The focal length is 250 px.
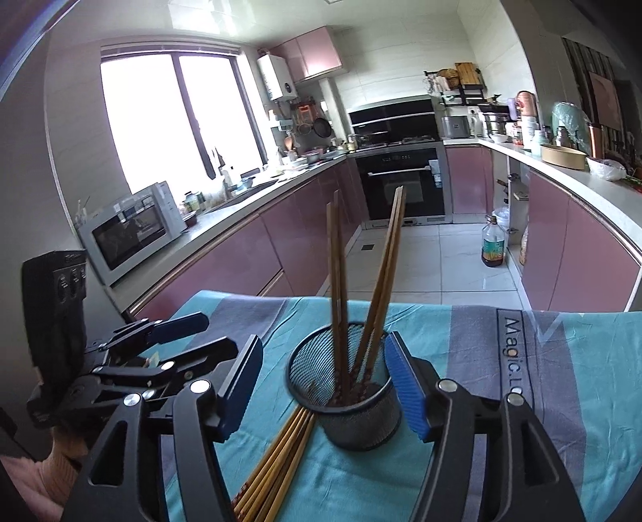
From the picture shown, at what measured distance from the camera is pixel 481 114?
1385 mm

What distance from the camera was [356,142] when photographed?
7.174 feet

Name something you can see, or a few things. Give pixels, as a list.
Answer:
- window [176,121]

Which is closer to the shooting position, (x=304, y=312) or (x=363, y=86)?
(x=304, y=312)

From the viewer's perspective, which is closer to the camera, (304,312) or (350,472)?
(350,472)

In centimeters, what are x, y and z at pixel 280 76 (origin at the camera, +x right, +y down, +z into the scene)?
(-41.1, -195.1, 177.4)

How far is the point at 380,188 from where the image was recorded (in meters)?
2.11

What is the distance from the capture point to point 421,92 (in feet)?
5.95

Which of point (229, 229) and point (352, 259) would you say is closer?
point (229, 229)

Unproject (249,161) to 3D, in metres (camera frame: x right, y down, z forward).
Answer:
(-0.657, -1.053, 1.977)

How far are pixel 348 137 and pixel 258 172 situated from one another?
1069mm

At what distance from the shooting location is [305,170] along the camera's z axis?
147.9cm

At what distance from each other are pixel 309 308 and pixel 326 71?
2543 millimetres

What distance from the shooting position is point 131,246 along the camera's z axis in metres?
0.68

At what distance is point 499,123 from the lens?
114.3 centimetres

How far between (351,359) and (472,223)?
2.28 m

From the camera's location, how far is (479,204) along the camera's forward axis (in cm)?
181.7

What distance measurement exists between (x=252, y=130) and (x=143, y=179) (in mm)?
1243
